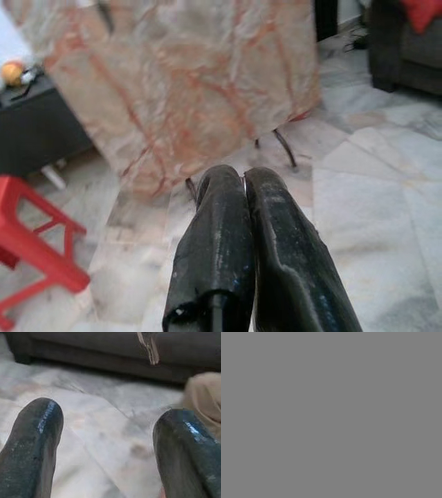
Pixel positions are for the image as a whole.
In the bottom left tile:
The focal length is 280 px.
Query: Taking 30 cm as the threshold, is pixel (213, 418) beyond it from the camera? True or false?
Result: true
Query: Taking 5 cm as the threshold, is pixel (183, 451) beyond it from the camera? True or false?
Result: true
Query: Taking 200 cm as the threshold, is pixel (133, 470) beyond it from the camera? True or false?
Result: false
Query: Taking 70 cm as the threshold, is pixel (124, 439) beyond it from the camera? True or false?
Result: true
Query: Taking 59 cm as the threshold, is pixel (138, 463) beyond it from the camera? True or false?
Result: true
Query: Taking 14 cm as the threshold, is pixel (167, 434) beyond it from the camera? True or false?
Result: false
